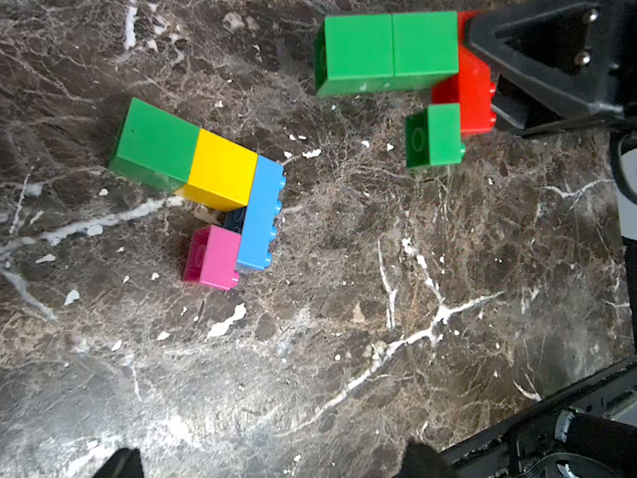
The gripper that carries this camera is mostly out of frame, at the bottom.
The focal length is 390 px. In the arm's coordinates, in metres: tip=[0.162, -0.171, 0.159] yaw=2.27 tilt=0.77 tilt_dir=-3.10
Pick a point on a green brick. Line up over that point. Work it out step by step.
Green brick: at (156, 145)
Where the gripper would land: (135, 362)
Gap right in the image ≈ 0.000 m
Gap up in the image ≈ 0.111 m
Image right, in the arm's axes = (cos(yaw), sin(yaw)) = (cos(2.27), sin(2.27)) = (-0.644, 0.765)
Image up, in the arm's axes = (-sin(yaw), cos(yaw)) = (-0.765, -0.644)
Move = gap right × image right + gap up × image up = 0.000 × (-0.644, 0.765) + 0.111 × (-0.765, -0.644) = (-0.085, -0.071) m
New position = tip + move = (0.162, -0.171) + (-0.085, -0.071) = (0.077, -0.242) m
Length of the move = √((-0.085)² + (-0.071)²) = 0.111 m
Already lined up (within 0.02 m)? 0.111 ≥ 0.02, so no
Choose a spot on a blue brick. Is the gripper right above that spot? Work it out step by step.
Blue brick: at (259, 232)
Where the gripper would land: (135, 362)
Gap right in the image ≈ 0.063 m
Gap up in the image ≈ 0.071 m
Image right, in the arm's axes = (cos(yaw), sin(yaw)) = (cos(2.27), sin(2.27)) = (-0.644, 0.765)
Image up, in the arm's axes = (-sin(yaw), cos(yaw)) = (-0.765, -0.644)
Move = gap right × image right + gap up × image up = 0.063 × (-0.644, 0.765) + 0.071 × (-0.765, -0.644) = (-0.095, 0.002) m
New position = tip + move = (0.162, -0.171) + (-0.095, 0.002) = (0.067, -0.169) m
Length of the move = √((-0.095)² + 0.002²) = 0.095 m
Lined up (within 0.02 m)? 0.095 ≥ 0.02, so no
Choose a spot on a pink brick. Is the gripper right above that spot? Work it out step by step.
Pink brick: at (213, 251)
Where the gripper would land: (135, 362)
Gap right in the image ≈ 0.034 m
Gap up in the image ≈ 0.059 m
Image right, in the arm's axes = (cos(yaw), sin(yaw)) = (cos(2.27), sin(2.27)) = (-0.644, 0.765)
Image up, in the arm's axes = (-sin(yaw), cos(yaw)) = (-0.765, -0.644)
Move = gap right × image right + gap up × image up = 0.034 × (-0.644, 0.765) + 0.059 × (-0.765, -0.644) = (-0.067, -0.012) m
New position = tip + move = (0.162, -0.171) + (-0.067, -0.012) = (0.095, -0.183) m
Length of the move = √((-0.067)² + (-0.012)²) = 0.068 m
Lined up (within 0.02 m)? 0.068 ≥ 0.02, so no
